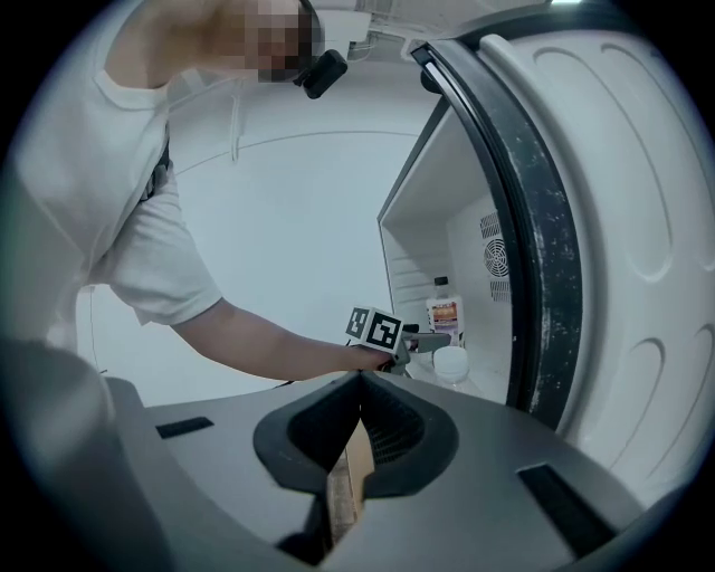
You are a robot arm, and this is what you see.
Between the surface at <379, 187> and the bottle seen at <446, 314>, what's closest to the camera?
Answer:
Depth-wise, of the surface at <379, 187> and the bottle seen at <446, 314>, the nearer is the bottle seen at <446, 314>.
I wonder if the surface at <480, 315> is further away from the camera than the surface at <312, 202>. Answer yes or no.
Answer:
no
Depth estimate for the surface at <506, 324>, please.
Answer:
The camera sees the surface at <506, 324> at a depth of 30.1 cm.
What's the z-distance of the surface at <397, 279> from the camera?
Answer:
The surface at <397, 279> is at a depth of 46.1 cm.
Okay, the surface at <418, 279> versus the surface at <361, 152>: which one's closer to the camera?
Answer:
Comparing the surface at <418, 279> and the surface at <361, 152>, the smaller distance from the camera belongs to the surface at <418, 279>.
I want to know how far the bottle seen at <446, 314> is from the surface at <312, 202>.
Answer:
The distance separating the bottle seen at <446, 314> and the surface at <312, 202> is roughly 93.8 cm.
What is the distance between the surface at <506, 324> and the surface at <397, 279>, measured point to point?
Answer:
A string stretched from the surface at <506, 324> to the surface at <397, 279> would measure 29.3 cm.
